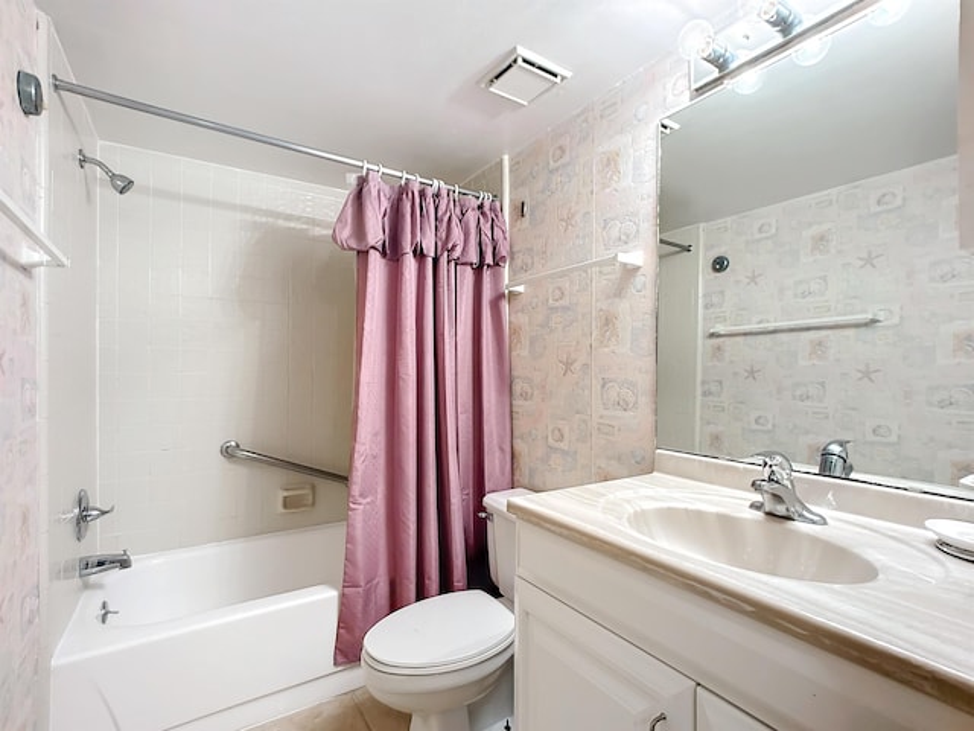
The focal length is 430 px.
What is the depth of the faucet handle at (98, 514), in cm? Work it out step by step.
Edges: (77, 518), (114, 507)
Real span ≈ 13.5 cm
Span in pixels = √((114 - 77)² + (518 - 507)²) = 39 px
Depth = focal length · real span / span in pixels = 430 · 13.5 / 39 = 148.8 cm
